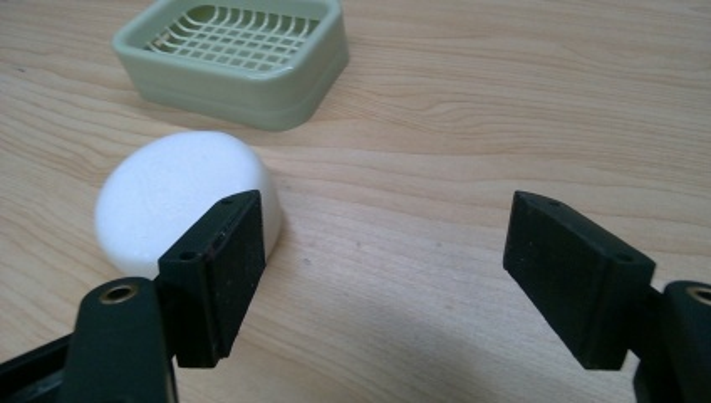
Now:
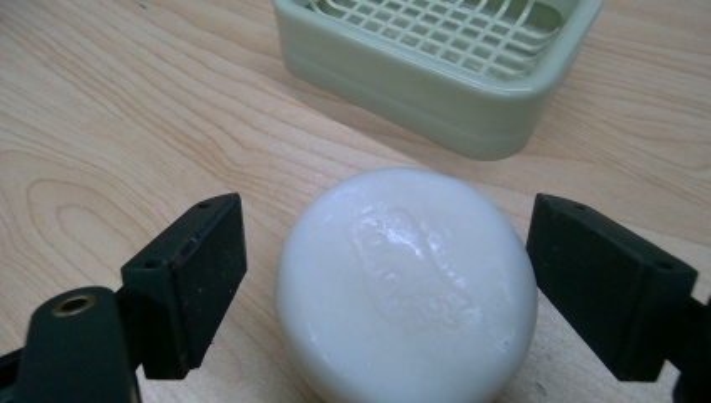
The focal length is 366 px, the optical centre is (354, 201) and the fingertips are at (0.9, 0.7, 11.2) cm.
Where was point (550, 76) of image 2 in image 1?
[297, 60]
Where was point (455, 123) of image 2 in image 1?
[249, 107]
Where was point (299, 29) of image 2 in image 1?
[135, 63]
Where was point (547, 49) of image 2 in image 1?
[302, 45]
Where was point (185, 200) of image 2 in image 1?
[57, 201]
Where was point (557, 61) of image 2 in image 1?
[304, 50]
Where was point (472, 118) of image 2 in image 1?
[255, 100]
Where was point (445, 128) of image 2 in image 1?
[246, 112]
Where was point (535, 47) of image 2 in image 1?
[299, 47]
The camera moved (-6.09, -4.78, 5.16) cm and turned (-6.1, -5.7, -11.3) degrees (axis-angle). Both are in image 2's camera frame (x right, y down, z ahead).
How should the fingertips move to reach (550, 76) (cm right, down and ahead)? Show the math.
Same point in image 1: (297, 60)
Lens distortion: small
Without the rotation = (297, 60) rotated by (6.1, 5.7, 11.3) degrees = (366, 9)
Shift in x = 366 - 550 = -184 px
Pixels from centre = 366 - 354 = 12 px
Depth = (focal length · move right - pixels from centre · move ahead) / shift = (366 · (-6.09) - 12 · 5.16) / (-184) = (-2228.94 - 61.92) / (-184) = -2290.86 / (-184) = 12.5 cm
Right of the camera = (x - centre x) · depth / focal length = (550 - 354) · 12.5 / 366 = 6.7 cm
Down from the camera = (y - centre y) · depth / focal length = (76 - 201) · 12.5 / 366 = -4.3 cm
Offset = (right, down, depth) - fingertips = (6.7, -4.3, 12.5) - (0.9, 0.7, 11.2) = (5.8, -5.0, 1.3) cm
Is that point where the fingertips would close? no
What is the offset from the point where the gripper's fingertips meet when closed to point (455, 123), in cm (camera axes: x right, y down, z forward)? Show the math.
Same point in image 1: (249, 107)
Lens distortion: small
Without the rotation = (249, 107) rotated by (6.1, 5.7, 11.3) degrees = (309, 51)
Shift in x = 309 - 455 = -146 px
Pixels from centre = 309 - 354 = -45 px
Depth = (focal length · move right - pixels from centre · move ahead) / shift = (366 · (-6.09) - (-45) · 5.16) / (-146) = (-2228.94 - (-232.2)) / (-146) = -1996.74 / (-146) = 13.7 cm
Right of the camera = (x - centre x) · depth / focal length = (455 - 354) · 13.7 / 366 = 3.8 cm
Down from the camera = (y - centre y) · depth / focal length = (123 - 201) · 13.7 / 366 = -2.9 cm
Offset = (right, down, depth) - fingertips = (3.8, -2.9, 13.7) - (0.9, 0.7, 11.2) = (2.9, -3.6, 2.5) cm
Is that point where the fingertips would close? no
